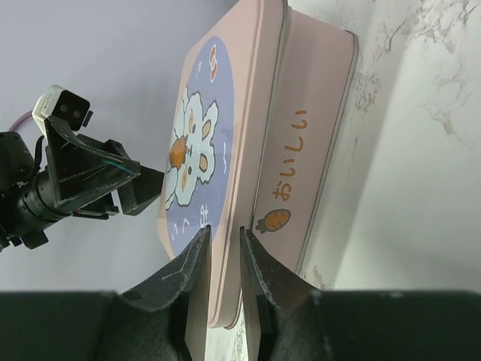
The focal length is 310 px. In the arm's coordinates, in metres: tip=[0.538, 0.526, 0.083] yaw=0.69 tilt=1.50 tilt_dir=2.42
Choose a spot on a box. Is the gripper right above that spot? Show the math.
Box: pixel (266, 77)
Going straight down, the gripper lands at: (231, 236)
Error right in the picture ~ 0.048 m
Error up in the picture ~ 0.059 m
Picture right, in the arm's axes = (cos(yaw), sin(yaw)) = (cos(0.69), sin(0.69)) = (0.771, 0.637)
Picture up, in the arm's axes = (-sin(yaw), cos(yaw)) = (-0.637, 0.771)
Move = error right * picture right + error up * picture up = 0.048 * (0.771, 0.637) + 0.059 * (-0.637, 0.771) = (-0.001, 0.076) m
Goal = tip + move = (0.538, 0.526) + (-0.001, 0.076) = (0.537, 0.602) m
Length of the move = sqrt((-0.001)**2 + 0.076**2) = 0.076 m
Lined up (within 0.02 m)? 0.076 >= 0.02, so no
